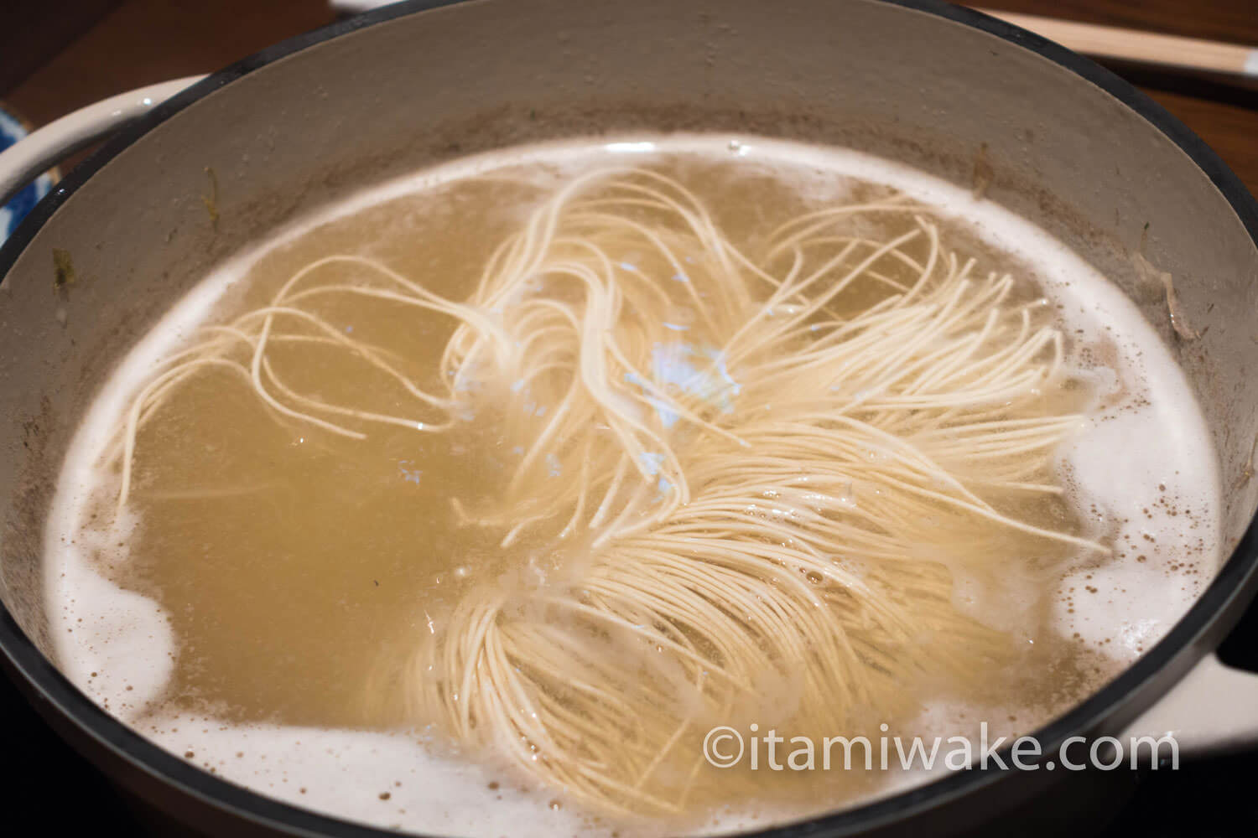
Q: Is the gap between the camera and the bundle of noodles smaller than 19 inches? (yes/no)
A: Yes
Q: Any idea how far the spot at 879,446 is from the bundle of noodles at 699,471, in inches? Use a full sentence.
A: Measured in 3D, the distance from the spot at 879,446 to the bundle of noodles at 699,471 is 1.4 inches.
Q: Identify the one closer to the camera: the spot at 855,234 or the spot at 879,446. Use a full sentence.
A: In the comparison between the spot at 855,234 and the spot at 879,446, the closer to the camera is the spot at 879,446.
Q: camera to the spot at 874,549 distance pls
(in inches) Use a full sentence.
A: The spot at 874,549 appears at a camera distance of 11.8 inches.
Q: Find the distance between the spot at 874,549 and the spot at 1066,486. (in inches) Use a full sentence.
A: Between the spot at 874,549 and the spot at 1066,486, the distance is 1.6 inches.
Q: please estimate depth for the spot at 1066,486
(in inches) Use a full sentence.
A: Seen from the camera, the spot at 1066,486 lies at a depth of 12.2 inches.
